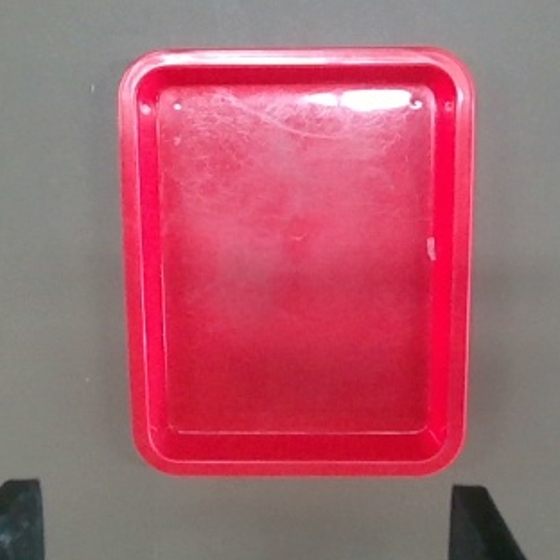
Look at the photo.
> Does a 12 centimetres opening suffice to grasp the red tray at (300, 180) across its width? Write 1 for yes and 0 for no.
0
